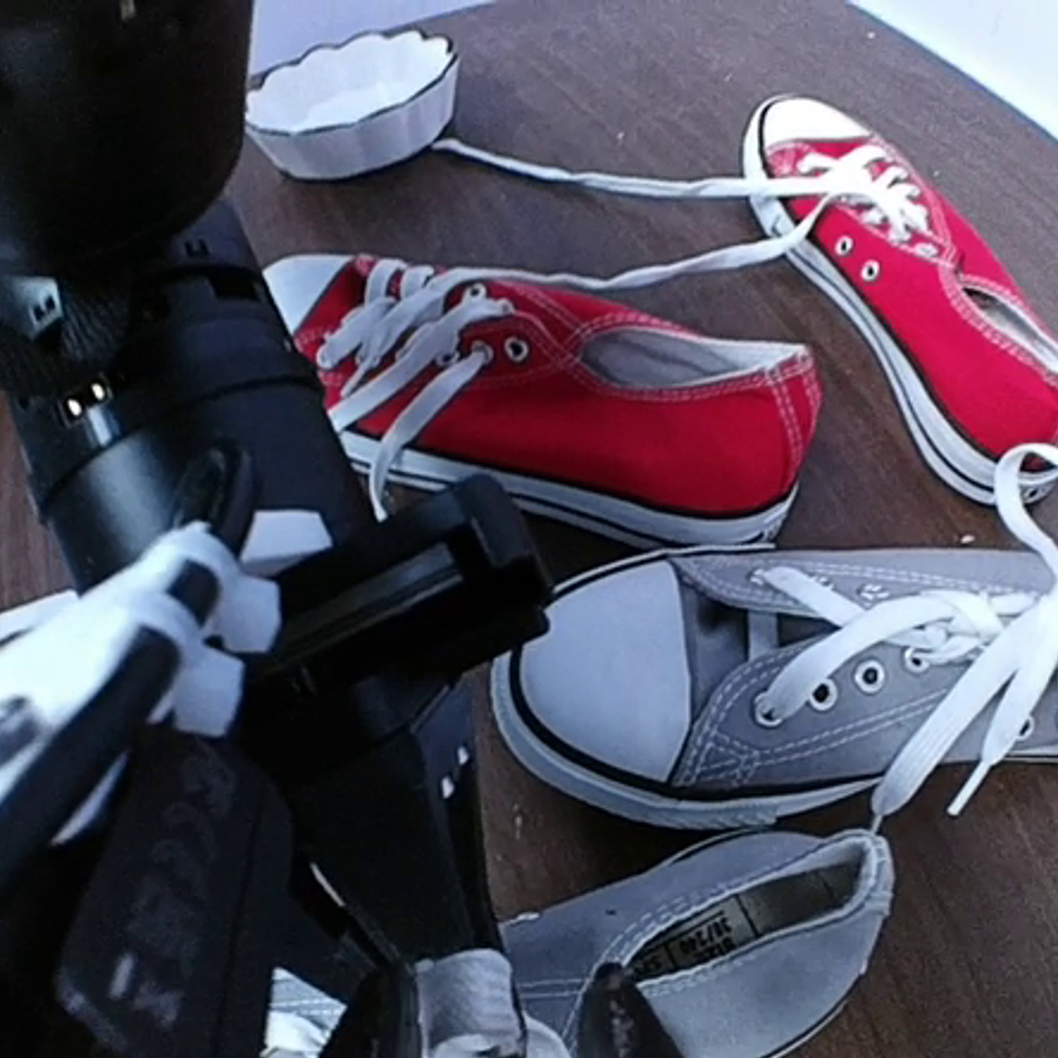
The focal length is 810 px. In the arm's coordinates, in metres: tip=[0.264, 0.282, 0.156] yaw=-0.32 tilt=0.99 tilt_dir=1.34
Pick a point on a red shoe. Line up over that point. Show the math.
Red shoe: pixel (644, 430)
Where the gripper would land: (561, 1014)
Error right in the picture ≈ 0.039 m
Error up in the picture ≈ 0.175 m
Picture right, in the arm's axes = (cos(yaw), sin(yaw)) = (cos(-0.32), sin(-0.32)) = (0.949, -0.315)
Picture up, in the arm's axes = (-sin(yaw), cos(yaw)) = (0.315, 0.949)
Move = error right × picture right + error up × picture up = 0.039 × (0.949, -0.315) + 0.175 × (0.315, 0.949) = (0.092, 0.154) m
New position = tip + move = (0.264, 0.282) + (0.092, 0.154) = (0.356, 0.436) m
Distance to move = √(0.092² + 0.154²) = 0.179 m
Already lined up (within 0.02 m)? 0.179 ≥ 0.02, so no
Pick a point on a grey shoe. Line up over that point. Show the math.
Grey shoe: pixel (706, 689)
Where the gripper would land: (561, 1014)
Error right in the picture ≈ 0.046 m
Error up in the picture ≈ 0.084 m
Picture right, in the arm's axes = (cos(yaw), sin(yaw)) = (cos(-0.32), sin(-0.32)) = (0.949, -0.315)
Picture up, in the arm's axes = (-sin(yaw), cos(yaw)) = (0.315, 0.949)
Move = error right × picture right + error up × picture up = 0.046 × (0.949, -0.315) + 0.084 × (0.315, 0.949) = (0.070, 0.065) m
New position = tip + move = (0.264, 0.282) + (0.070, 0.065) = (0.334, 0.347) m
Distance to move = √(0.070² + 0.065²) = 0.096 m
Already lined up (within 0.02 m)? 0.096 ≥ 0.02, so no
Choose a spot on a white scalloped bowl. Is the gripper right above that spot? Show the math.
White scalloped bowl: pixel (363, 125)
Where the gripper would land: (561, 1014)
Error right in the picture ≈ -0.080 m
Error up in the picture ≈ 0.419 m
Picture right, in the arm's axes = (cos(yaw), sin(yaw)) = (cos(-0.32), sin(-0.32)) = (0.949, -0.315)
Picture up, in the arm's axes = (-sin(yaw), cos(yaw)) = (0.315, 0.949)
Move = error right × picture right + error up × picture up = -0.080 × (0.949, -0.315) + 0.419 × (0.315, 0.949) = (0.056, 0.423) m
New position = tip + move = (0.264, 0.282) + (0.056, 0.423) = (0.320, 0.705) m
Distance to move = √(0.056² + 0.423²) = 0.427 m
Lined up (within 0.02 m)? 0.427 ≥ 0.02, so no
